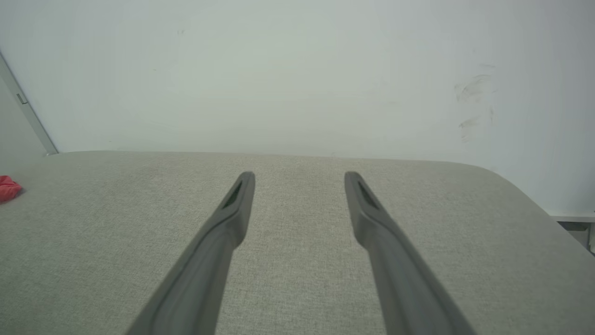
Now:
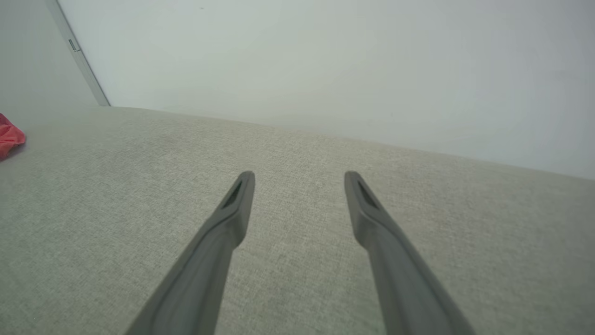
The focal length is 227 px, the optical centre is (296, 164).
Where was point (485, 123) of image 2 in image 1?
[360, 135]
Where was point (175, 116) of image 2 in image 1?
[145, 153]
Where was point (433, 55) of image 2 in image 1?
[321, 98]
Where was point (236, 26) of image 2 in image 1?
[185, 82]
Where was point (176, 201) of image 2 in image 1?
[174, 200]
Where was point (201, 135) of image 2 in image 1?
[173, 164]
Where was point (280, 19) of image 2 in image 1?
[219, 78]
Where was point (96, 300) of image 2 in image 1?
[148, 246]
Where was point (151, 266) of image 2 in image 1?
[172, 228]
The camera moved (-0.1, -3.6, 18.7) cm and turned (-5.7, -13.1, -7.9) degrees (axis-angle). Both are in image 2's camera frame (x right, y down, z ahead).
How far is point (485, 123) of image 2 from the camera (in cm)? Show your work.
Same point in image 1: (360, 135)
Lens distortion: too large to triangulate
Depth by eye ≈ 39.7 cm
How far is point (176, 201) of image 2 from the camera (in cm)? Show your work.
Same point in image 1: (174, 200)
Lens distortion: small
With the camera's turn undone = (174, 200) rotated by (5.7, 13.1, 7.9) degrees = (233, 163)
Shift in x = 233 − 176 = 57 px
Pixels from centre = 233 − 296 = -63 px
Depth = (focal length × move right − pixels from centre × move ahead) ÷ shift = (227 × (-0.1) − (-63) × 18.7) ÷ 57 = (-22.7 − (-1178.1)) ÷ 57 = 1155.4 ÷ 57 = 20.3 cm
